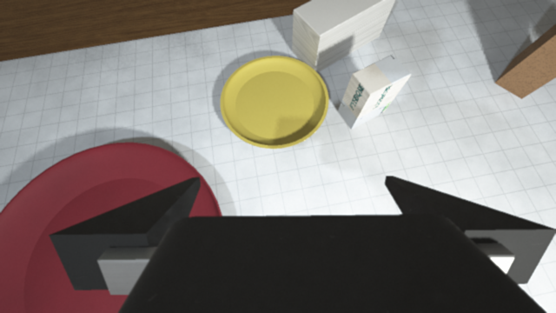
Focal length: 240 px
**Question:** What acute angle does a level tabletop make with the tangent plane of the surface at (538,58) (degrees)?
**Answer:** 90 degrees

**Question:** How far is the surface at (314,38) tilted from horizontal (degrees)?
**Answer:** 90 degrees

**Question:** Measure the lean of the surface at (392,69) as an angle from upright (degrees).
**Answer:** 90 degrees

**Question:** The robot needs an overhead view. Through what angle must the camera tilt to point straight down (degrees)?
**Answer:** 21 degrees

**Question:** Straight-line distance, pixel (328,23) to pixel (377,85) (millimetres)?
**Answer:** 99 mm

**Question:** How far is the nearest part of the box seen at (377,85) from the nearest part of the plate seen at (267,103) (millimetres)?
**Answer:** 14 mm

